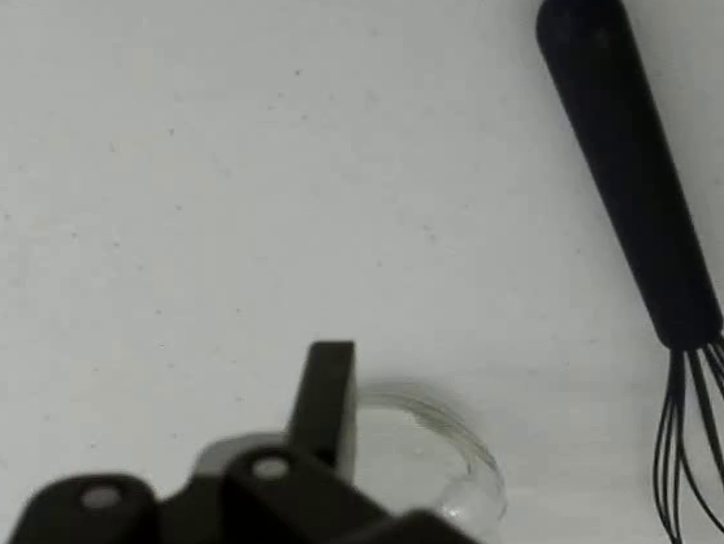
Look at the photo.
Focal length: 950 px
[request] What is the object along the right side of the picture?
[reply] It is a whisk.
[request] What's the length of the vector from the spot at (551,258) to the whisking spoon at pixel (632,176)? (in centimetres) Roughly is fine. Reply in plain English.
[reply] Approximately 4 centimetres.
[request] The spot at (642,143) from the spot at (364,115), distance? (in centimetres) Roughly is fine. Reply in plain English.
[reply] Roughly 8 centimetres in a straight line.
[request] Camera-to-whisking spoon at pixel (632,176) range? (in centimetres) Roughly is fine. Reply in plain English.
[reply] Somewhere near 27 centimetres.
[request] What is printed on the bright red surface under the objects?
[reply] The surface is whitish, not red.
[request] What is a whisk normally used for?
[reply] A whisk is normally used for beating or mixing ingredients such as eggs or cream.
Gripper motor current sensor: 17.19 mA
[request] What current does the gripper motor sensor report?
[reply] The gripper motor sensor reports 17.19 mA.
